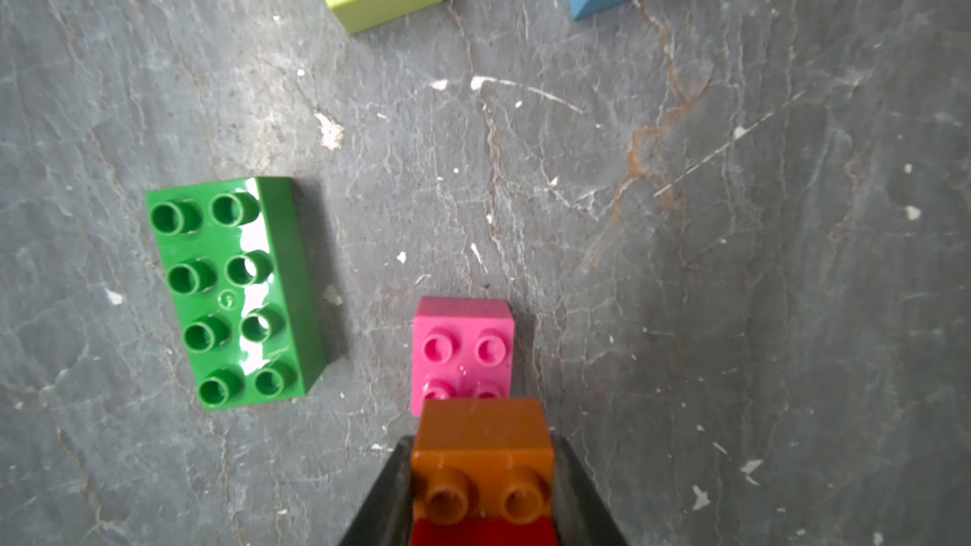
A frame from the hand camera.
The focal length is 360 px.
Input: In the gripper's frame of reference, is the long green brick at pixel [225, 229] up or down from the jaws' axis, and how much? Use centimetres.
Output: 4.6 up
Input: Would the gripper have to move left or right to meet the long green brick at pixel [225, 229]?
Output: left
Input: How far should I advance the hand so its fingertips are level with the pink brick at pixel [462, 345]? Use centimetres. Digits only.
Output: 2.7
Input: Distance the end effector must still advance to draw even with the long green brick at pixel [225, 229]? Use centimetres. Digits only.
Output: 3.2
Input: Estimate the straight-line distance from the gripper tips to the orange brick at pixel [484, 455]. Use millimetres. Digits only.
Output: 17
